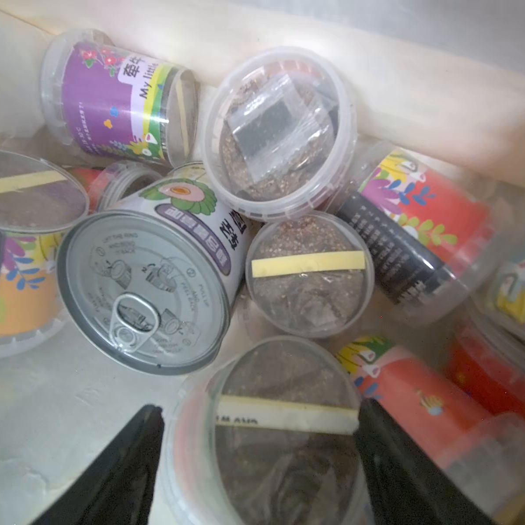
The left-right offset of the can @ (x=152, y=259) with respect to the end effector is 49 mm to the left.
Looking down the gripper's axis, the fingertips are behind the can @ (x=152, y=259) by 52 mm.
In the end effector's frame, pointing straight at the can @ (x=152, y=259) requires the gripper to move up.
